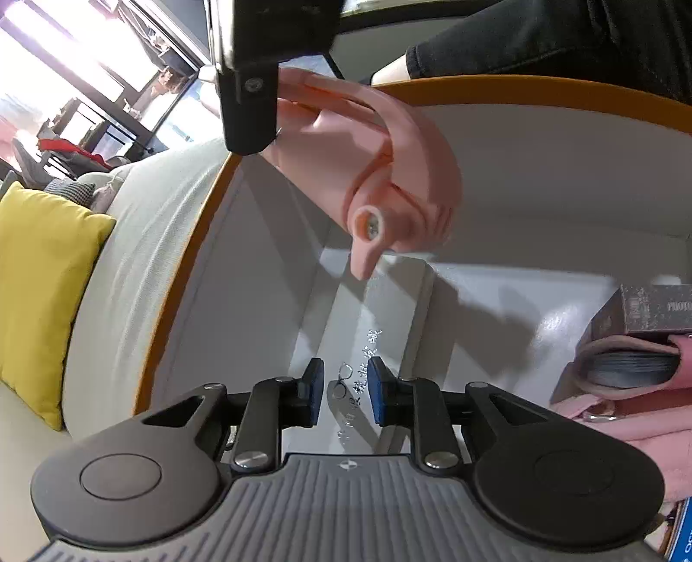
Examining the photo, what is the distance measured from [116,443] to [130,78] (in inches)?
142.95

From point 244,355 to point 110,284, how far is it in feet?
1.19

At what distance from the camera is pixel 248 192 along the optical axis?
161 mm

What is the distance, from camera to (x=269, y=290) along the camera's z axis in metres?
0.18

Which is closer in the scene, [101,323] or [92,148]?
[101,323]

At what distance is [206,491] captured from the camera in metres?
0.04

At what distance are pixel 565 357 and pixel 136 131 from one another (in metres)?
2.45

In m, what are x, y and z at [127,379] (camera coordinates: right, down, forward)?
(-0.241, 0.103, 0.281)

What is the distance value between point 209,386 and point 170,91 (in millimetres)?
3075

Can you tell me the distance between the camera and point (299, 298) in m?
0.20

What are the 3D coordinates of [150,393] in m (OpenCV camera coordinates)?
(-0.083, 0.045, 0.112)

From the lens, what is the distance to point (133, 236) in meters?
0.39

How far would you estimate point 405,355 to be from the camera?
156mm

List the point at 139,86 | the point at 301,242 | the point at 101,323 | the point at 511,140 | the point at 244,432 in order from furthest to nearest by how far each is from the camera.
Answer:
the point at 139,86
the point at 101,323
the point at 301,242
the point at 511,140
the point at 244,432

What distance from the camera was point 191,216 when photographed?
0.33 meters

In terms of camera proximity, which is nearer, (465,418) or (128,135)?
(465,418)

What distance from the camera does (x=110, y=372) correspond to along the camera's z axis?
1.000ft
